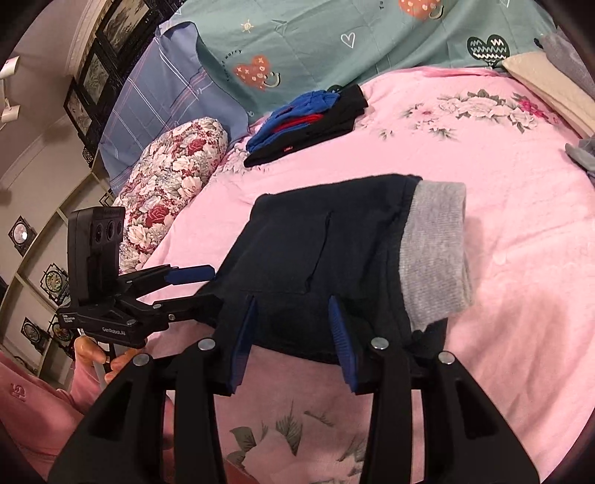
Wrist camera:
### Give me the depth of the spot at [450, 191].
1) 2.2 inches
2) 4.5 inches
2)

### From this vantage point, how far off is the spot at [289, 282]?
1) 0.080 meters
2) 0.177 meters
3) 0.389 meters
2)

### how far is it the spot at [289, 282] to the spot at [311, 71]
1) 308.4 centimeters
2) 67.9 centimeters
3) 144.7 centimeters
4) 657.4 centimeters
2)

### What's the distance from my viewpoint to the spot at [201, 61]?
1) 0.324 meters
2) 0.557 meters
2)

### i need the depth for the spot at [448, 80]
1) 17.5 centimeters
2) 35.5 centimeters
2)

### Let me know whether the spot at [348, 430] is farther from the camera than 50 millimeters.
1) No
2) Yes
2)

